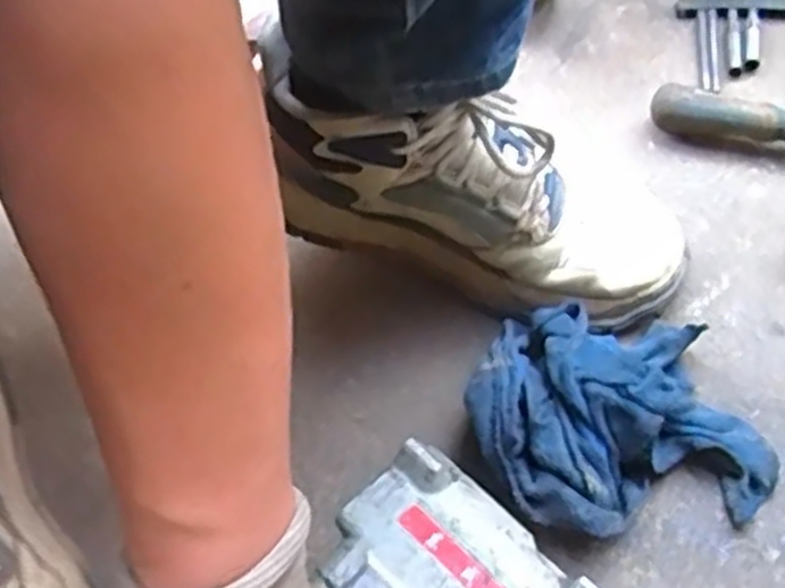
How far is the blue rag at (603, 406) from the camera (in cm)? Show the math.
Edges: (481, 455), (777, 457)
Physical size ≈ 16.1 cm
Size in pixels = sqrt((777 - 481)^2 + (457 - 455)^2) = 296 px
Focal length ≈ 870 px
Depth = focal length * physical size / size in pixels = 870 * 16.1 / 296 = 47.3 cm
